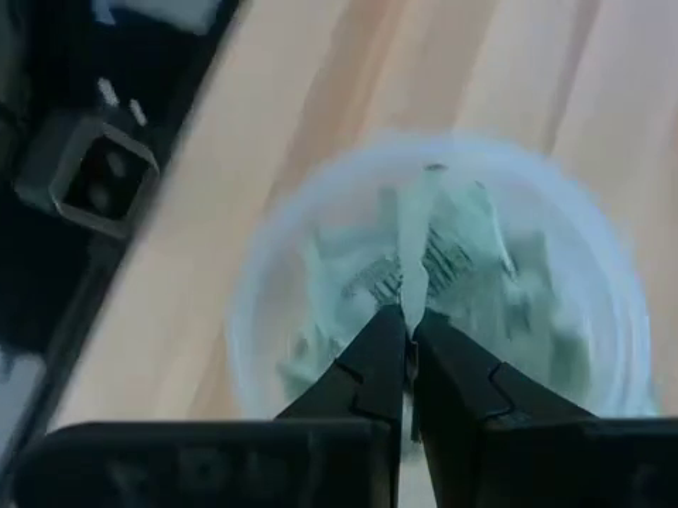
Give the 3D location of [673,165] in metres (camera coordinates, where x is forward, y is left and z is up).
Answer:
(0.181, -0.139, 0.037)

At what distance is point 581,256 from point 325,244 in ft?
0.22

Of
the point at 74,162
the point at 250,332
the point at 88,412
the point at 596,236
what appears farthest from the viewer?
the point at 88,412

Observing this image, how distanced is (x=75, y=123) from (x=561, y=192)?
202 mm

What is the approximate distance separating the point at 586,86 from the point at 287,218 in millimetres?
157

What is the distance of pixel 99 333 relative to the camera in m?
0.25

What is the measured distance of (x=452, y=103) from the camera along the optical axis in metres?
0.22

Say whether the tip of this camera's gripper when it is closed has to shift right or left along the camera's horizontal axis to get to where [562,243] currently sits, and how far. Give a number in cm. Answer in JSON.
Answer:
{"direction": "right", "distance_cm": 3.8}

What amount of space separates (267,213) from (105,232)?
7.8 centimetres

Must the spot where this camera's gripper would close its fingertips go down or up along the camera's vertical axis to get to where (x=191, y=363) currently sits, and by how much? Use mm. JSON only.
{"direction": "down", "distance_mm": 34}

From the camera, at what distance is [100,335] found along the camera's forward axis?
0.806 feet

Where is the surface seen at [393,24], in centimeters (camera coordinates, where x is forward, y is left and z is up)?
(23.7, -2.8, 11.9)

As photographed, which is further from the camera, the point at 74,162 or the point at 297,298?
the point at 74,162

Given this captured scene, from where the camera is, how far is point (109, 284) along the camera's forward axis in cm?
25.0

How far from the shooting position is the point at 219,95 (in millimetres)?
258

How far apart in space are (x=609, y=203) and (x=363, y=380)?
0.540 ft

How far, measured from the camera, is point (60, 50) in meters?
0.30

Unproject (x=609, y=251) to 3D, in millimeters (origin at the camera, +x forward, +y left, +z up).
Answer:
(107, -65, 1)

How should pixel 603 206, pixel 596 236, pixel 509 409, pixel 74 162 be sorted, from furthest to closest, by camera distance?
1. pixel 74 162
2. pixel 603 206
3. pixel 596 236
4. pixel 509 409

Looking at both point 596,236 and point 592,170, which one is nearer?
point 596,236

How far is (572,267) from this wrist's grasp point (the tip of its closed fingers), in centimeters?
4.2

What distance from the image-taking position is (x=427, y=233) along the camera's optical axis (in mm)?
116

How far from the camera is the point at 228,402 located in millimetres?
216

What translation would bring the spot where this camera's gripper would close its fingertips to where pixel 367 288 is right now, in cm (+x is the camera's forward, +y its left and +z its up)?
(1.3, 1.0, 0.9)

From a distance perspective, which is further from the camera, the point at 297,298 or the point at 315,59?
the point at 315,59

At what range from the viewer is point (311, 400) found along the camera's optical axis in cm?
6.4

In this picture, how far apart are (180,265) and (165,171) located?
55 mm
